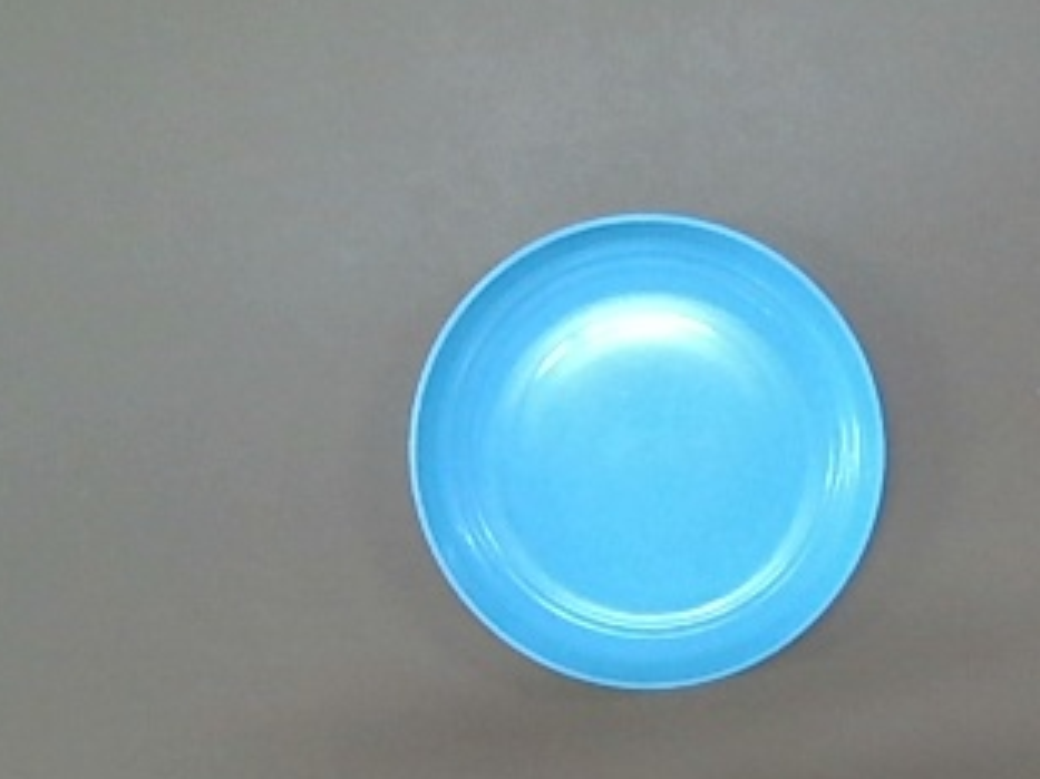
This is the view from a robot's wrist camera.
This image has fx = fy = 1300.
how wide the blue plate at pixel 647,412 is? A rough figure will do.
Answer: About 20 centimeters.
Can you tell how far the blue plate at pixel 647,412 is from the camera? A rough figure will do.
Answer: About 55 centimeters.
